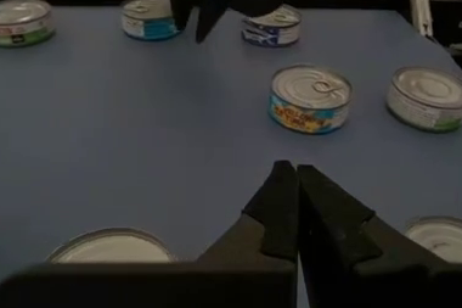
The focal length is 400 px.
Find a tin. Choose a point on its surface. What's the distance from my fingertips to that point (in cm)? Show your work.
Where the fingertips would meet: at (302, 185), depth ≈ 11.0 cm
Tin: at (310, 89), depth ≈ 39.8 cm
Ahead = object depth - fingertip depth = 39.8 - 11.0 = 28.8 cm
Right of the fingertips ≈ 3.4 cm
Down from the fingertips ≈ -4.7 cm
Straight-line distance = sqrt(ahead^2 + right^2 + down^2) = sqrt(28.8^2 + 3.4^2 + (-4.7)^2) = 29.4 cm
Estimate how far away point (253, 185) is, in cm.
33.0
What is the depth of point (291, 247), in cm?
6.3
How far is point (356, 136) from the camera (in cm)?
39.3
